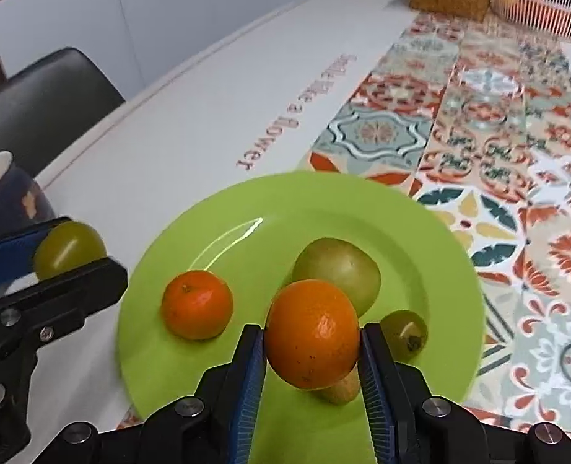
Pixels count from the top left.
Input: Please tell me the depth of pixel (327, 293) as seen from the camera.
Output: 11.5 cm.
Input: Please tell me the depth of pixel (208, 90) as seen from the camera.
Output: 46.6 cm.
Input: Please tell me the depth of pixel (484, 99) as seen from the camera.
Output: 38.8 cm.
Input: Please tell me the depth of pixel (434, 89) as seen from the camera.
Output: 41.0 cm.
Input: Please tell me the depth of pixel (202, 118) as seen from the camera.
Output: 41.5 cm.
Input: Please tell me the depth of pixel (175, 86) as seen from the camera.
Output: 49.3 cm.
